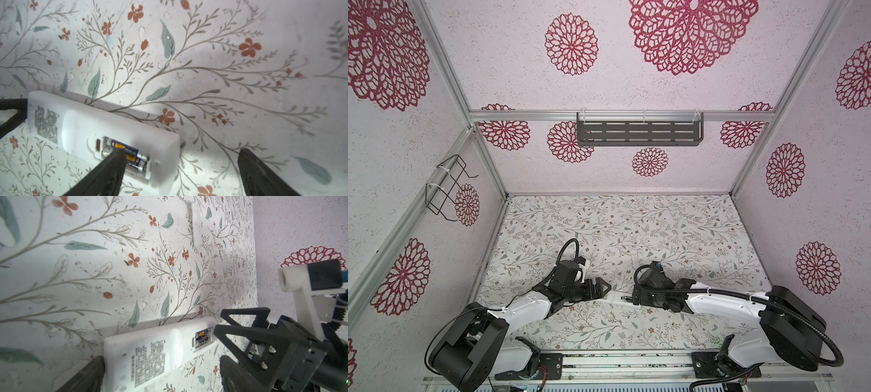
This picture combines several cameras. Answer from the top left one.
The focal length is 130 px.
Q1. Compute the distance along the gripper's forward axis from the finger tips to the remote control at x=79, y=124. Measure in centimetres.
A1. It's 3.2 centimetres.

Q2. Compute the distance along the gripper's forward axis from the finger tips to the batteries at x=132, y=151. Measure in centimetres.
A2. It's 1.0 centimetres.

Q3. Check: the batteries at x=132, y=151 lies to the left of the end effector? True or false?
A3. True.

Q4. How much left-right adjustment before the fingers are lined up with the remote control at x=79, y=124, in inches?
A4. Maybe 3.8 inches to the left.

